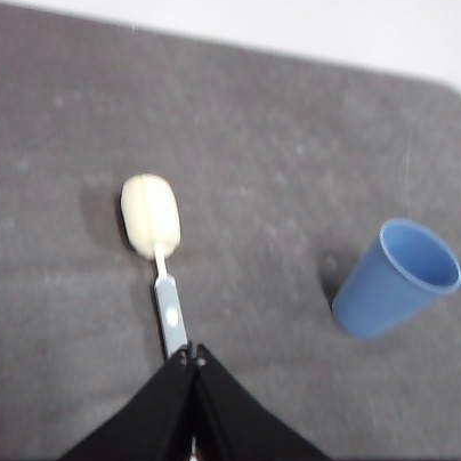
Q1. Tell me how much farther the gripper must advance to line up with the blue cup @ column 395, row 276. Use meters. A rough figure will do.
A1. 0.30

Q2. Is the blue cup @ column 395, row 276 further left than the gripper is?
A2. no

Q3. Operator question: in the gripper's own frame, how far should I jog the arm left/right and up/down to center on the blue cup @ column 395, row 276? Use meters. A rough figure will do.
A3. right 0.18 / down 0.10

